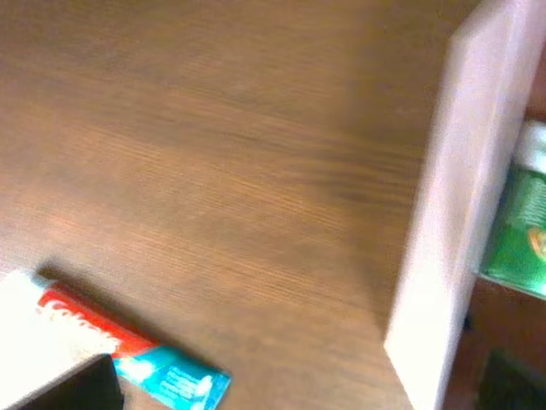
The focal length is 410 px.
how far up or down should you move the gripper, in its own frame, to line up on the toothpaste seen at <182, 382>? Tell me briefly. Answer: Move 12.2 cm down.
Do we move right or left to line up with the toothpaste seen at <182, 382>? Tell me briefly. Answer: Hmm, left.
